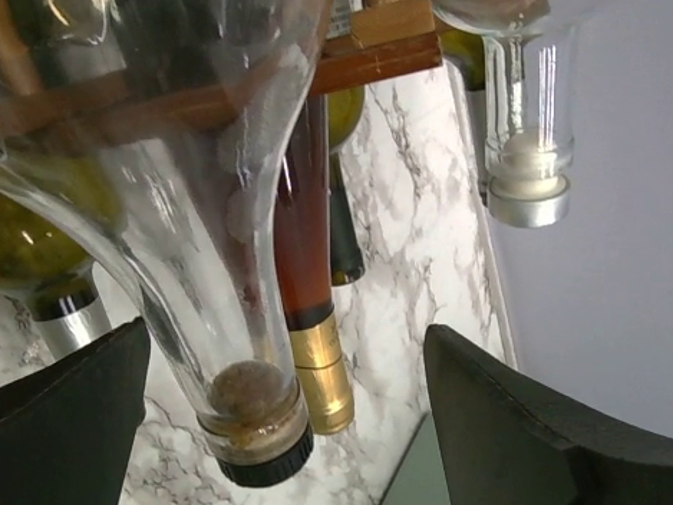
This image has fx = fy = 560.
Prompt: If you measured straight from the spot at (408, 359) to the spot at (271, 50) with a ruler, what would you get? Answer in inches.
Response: 18.4 in

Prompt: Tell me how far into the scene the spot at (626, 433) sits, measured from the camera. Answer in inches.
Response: 3.1 in

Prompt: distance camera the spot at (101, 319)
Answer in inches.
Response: 9.7 in

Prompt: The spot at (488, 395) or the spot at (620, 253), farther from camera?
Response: the spot at (620, 253)

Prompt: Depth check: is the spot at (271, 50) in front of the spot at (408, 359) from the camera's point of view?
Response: yes

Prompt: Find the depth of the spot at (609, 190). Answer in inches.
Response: 19.5 in

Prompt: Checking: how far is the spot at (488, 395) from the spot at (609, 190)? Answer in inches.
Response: 17.9 in

